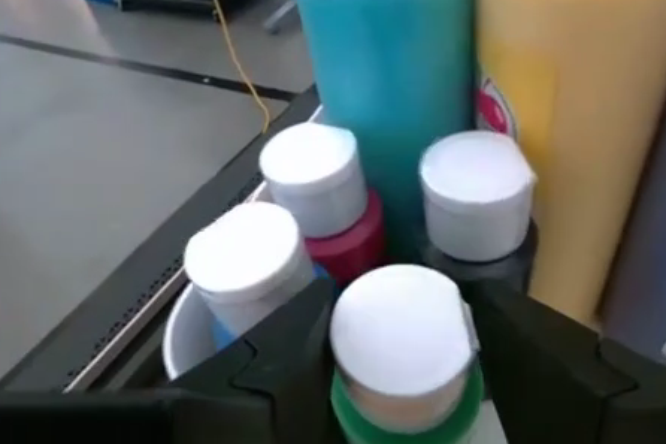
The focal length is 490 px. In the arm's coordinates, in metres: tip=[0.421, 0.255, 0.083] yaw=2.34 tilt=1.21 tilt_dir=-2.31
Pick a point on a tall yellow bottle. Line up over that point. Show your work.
Tall yellow bottle: pixel (587, 5)
Going straight down, the gripper lands at: (408, 302)
Error right in the image ≈ 0.044 m
Error up in the image ≈ 0.033 m
Image right, in the arm's axes = (cos(yaw), sin(yaw)) = (cos(2.34), sin(2.34)) = (-0.696, 0.718)
Image up, in the arm's axes = (-sin(yaw), cos(yaw)) = (-0.718, -0.696)
Move = error right · image right + error up · image up = 0.044 · (-0.696, 0.718) + 0.033 · (-0.718, -0.696) = (-0.054, 0.009) m
Goal = tip + move = (0.421, 0.255) + (-0.054, 0.009) = (0.367, 0.264) m
Length of the move = √((-0.054)² + 0.009²) = 0.055 m
Lined up to begin with (within 0.02 m)? 0.055 ≥ 0.02, so no
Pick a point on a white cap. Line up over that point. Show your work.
White cap: pixel (245, 250)
Going straight down, the gripper lands at: (408, 302)
Error right in the image ≈ -0.033 m
Error up in the image ≈ 0.002 m
Image right, in the arm's axes = (cos(yaw), sin(yaw)) = (cos(2.34), sin(2.34)) = (-0.696, 0.718)
Image up, in the arm's axes = (-sin(yaw), cos(yaw)) = (-0.718, -0.696)
Move = error right · image right + error up · image up = -0.033 · (-0.696, 0.718) + 0.002 · (-0.718, -0.696) = (0.022, -0.025) m
Goal = tip + move = (0.421, 0.255) + (0.022, -0.025) = (0.443, 0.230) m
Length of the move = √(0.022² + (-0.025)²) = 0.033 m
Lined up to begin with (within 0.02 m)? 0.033 ≥ 0.02, so no
